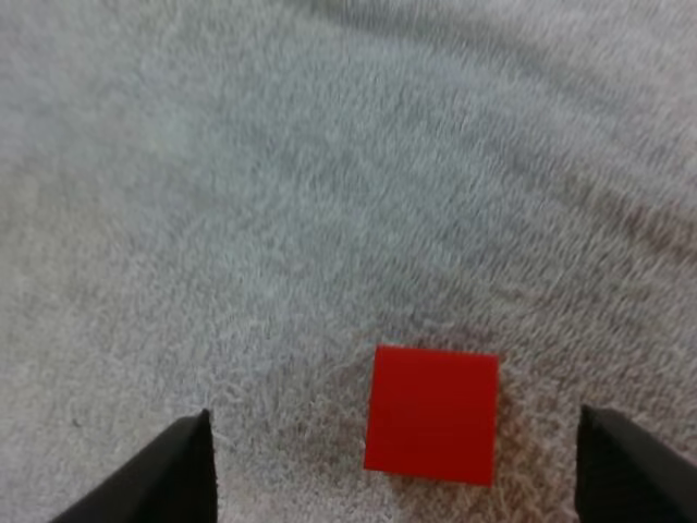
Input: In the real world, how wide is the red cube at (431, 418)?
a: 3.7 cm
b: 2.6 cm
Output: a
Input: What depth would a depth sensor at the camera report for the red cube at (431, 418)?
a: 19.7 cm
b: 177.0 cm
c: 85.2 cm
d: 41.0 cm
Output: a
